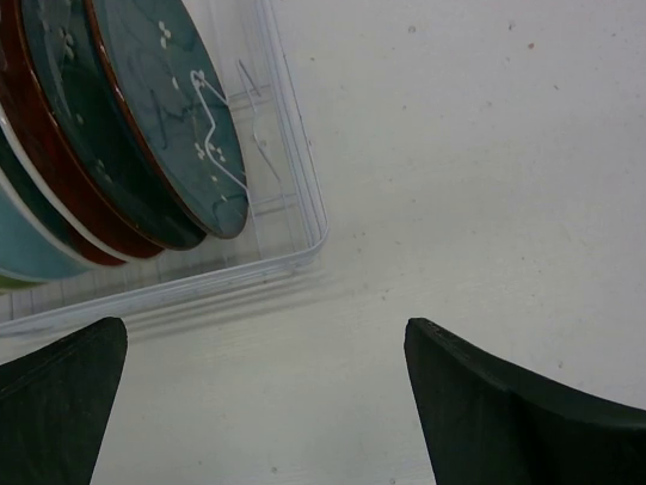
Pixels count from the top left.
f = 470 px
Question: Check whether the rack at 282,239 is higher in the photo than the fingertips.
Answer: yes

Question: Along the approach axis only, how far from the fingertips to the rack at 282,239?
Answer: 8.0 inches

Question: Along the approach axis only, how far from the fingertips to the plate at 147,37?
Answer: 9.0 inches

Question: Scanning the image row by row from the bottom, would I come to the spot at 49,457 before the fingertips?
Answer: yes

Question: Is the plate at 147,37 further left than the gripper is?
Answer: yes

